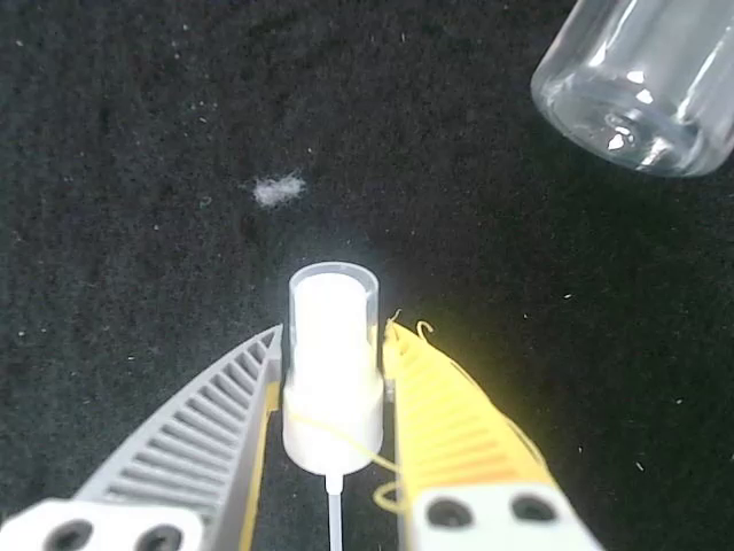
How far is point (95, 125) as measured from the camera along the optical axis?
13.5 centimetres

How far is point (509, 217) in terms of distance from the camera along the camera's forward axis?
140 mm

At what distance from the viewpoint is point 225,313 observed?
14.1 cm

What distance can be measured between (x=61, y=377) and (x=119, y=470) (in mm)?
69

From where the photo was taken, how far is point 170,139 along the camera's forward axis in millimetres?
136

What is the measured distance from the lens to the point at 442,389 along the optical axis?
0.106 m

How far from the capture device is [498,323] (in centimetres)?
14.3

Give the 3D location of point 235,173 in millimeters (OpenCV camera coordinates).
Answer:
(-31, -25, 137)

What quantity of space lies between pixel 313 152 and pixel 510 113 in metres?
0.053

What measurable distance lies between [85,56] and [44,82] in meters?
0.012

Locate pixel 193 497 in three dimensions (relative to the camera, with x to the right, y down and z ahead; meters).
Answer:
(-0.024, 0.035, 0.081)

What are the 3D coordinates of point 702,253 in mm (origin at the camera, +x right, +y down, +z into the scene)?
(96, -4, 143)

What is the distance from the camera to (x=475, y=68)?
13.6cm

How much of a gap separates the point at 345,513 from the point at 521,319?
0.240 ft

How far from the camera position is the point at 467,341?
0.143 m

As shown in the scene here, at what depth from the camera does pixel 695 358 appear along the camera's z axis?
5.73 inches

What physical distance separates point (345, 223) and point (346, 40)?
0.047 metres

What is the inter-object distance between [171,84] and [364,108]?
50 mm
